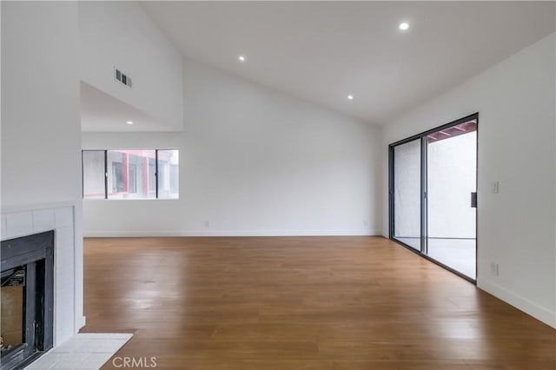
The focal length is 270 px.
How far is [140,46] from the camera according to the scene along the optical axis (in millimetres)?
4133

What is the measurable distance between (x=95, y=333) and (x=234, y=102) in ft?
16.5

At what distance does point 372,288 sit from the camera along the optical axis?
123 inches

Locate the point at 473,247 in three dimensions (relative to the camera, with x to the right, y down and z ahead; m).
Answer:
(3.45, 1.09, 4.73)

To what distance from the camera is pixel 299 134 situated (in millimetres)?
6141

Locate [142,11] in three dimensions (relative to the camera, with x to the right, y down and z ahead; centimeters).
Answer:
(-212, -272, 422)

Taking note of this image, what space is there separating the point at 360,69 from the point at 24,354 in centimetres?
457

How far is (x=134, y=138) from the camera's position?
20.1 ft

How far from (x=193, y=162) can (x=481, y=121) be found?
5262mm

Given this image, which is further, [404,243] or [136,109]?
[404,243]

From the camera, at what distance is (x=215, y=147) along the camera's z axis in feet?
20.2

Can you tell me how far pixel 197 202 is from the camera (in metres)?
6.16

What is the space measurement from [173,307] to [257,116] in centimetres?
448

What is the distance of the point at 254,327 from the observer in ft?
7.52

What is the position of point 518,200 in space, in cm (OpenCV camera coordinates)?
(231, 15, 259)

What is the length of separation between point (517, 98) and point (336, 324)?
9.00 ft

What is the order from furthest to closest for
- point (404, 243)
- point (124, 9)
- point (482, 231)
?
point (404, 243)
point (124, 9)
point (482, 231)

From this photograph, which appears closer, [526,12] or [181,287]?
[526,12]

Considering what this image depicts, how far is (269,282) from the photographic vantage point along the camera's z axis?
3.33 metres

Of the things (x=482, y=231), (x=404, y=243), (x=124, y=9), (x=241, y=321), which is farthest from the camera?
(x=404, y=243)

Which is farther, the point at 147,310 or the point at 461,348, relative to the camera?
the point at 147,310

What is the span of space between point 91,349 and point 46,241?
0.88 metres

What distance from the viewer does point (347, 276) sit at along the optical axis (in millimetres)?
3533
